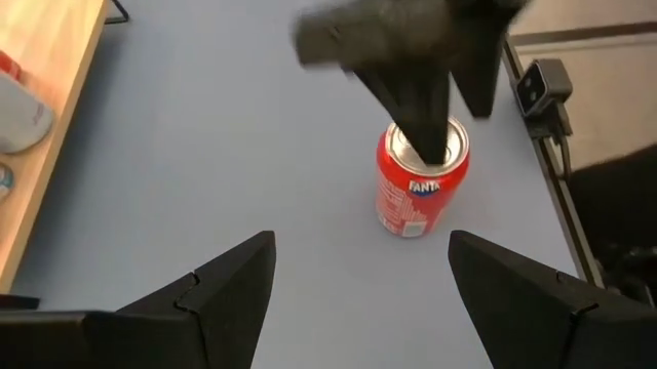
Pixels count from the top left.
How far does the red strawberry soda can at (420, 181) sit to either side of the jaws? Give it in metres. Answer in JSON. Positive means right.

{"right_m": 0.047}

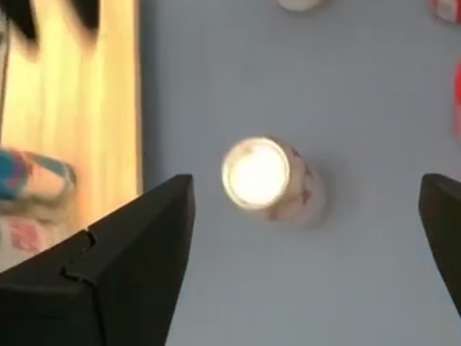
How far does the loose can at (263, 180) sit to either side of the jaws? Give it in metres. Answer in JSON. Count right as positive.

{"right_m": -0.013}

